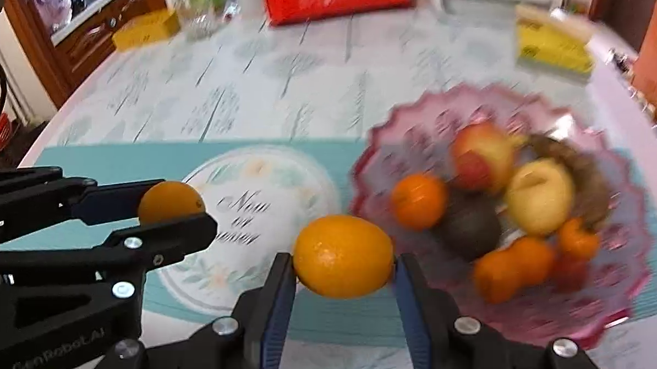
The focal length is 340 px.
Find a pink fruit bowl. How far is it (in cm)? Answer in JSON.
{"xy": [415, 139], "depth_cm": 31.6}
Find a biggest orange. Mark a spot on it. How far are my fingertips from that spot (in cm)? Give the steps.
Where the fingertips would meet: at (347, 266), depth ≈ 12.9 cm
Biggest orange: at (341, 255), depth ≈ 10.8 cm
Forward = object depth − fingertip depth = 10.8 − 12.9 = -2.1 cm
Right of the fingertips ≈ -0.2 cm
Down from the fingertips ≈ -1.0 cm
Distance = √(forward² + right² + down²) = √((-2.1)² + (-0.2)² + (-1.0)²) = 2.3 cm
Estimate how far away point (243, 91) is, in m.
0.47
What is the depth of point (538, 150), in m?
0.29
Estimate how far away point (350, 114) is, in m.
0.42
